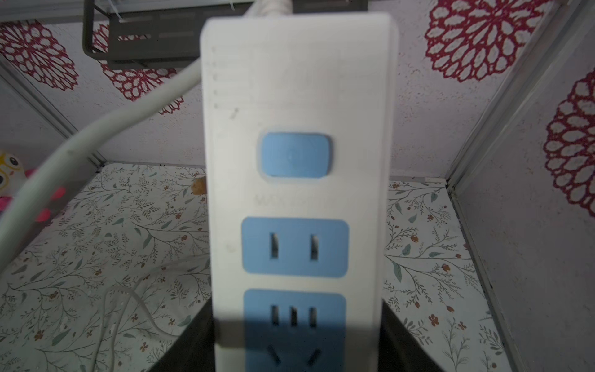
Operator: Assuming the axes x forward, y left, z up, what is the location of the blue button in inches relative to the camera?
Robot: (2.3, 0.0, 0.3)
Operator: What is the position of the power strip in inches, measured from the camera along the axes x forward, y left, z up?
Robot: (2.2, 0.0, 1.1)
